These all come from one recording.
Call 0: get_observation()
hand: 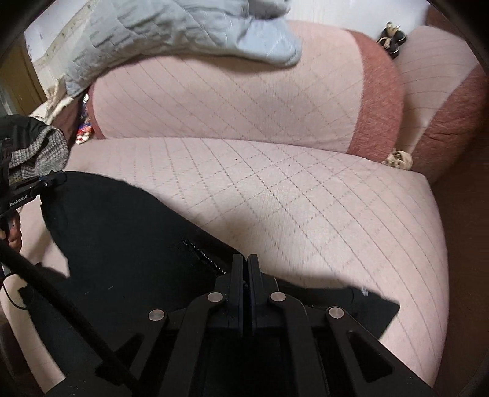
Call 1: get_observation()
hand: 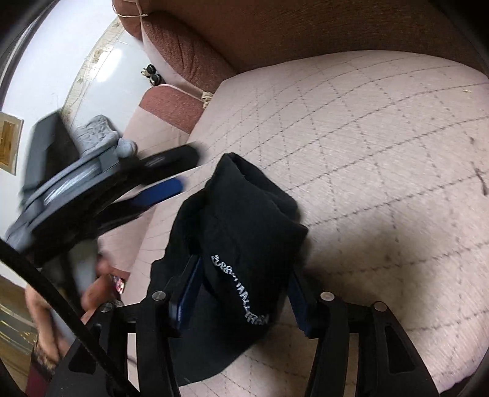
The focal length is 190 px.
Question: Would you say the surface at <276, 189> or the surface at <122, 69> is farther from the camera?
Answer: surface at <122, 69>

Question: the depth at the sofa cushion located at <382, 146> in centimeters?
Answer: 10

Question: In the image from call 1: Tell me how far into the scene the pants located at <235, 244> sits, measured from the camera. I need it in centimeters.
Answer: 13

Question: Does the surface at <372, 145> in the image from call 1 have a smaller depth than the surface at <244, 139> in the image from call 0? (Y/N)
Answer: Y

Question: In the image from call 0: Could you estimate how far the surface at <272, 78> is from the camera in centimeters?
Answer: 23

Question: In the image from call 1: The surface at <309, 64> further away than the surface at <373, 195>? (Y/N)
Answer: Y

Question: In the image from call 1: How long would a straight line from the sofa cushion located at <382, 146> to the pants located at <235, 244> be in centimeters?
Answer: 13

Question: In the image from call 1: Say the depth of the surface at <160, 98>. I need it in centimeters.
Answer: 47

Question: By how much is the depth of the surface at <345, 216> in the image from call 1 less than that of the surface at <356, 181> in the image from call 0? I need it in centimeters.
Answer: 14

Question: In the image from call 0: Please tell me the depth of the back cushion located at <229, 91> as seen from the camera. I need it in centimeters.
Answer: 26

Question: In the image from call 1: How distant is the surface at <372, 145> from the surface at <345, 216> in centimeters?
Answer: 6

